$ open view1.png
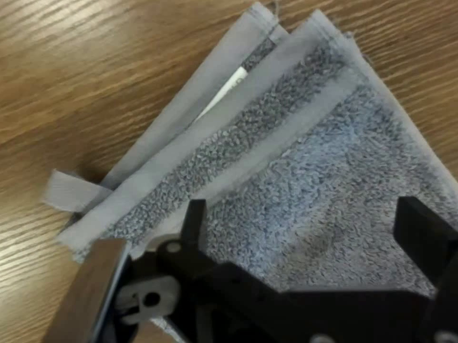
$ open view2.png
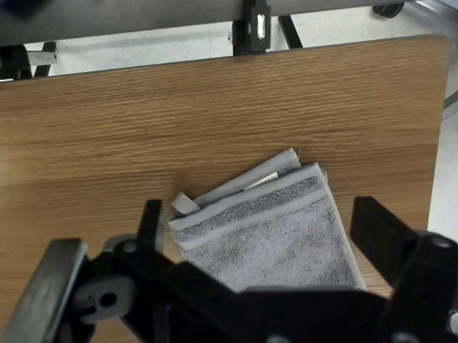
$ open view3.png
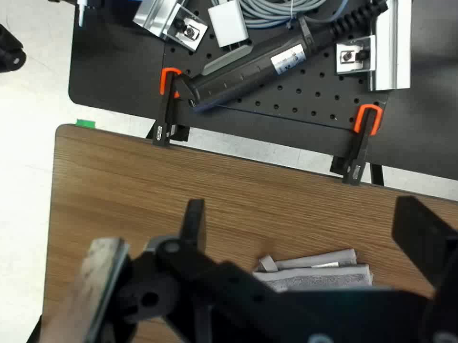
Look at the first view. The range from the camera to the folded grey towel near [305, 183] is 19.6 centimetres.
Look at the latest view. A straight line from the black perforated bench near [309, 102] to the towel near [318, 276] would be 26.3 centimetres long.
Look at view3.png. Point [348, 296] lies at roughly 9.1 centimetres from the camera.
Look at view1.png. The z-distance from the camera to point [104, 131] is 19.4 centimetres.
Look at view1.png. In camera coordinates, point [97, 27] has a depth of 17.7 centimetres.
